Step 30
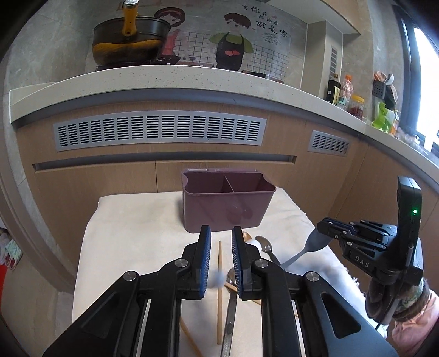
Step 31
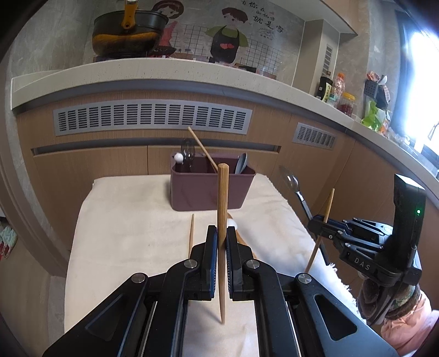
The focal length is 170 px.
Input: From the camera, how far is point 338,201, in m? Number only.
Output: 0.712
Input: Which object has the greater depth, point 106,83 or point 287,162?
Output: point 287,162
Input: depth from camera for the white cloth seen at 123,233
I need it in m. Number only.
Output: 0.292
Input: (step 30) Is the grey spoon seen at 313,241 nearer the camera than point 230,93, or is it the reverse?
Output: grey spoon seen at 313,241
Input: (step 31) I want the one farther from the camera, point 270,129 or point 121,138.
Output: point 270,129
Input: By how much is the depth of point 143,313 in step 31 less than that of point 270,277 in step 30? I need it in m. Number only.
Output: 0.021
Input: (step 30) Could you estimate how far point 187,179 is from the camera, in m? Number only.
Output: 0.317
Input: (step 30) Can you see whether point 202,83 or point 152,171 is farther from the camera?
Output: point 152,171
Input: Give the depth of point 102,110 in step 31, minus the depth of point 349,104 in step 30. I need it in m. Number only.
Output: -0.366
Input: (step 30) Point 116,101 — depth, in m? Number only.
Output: 0.298
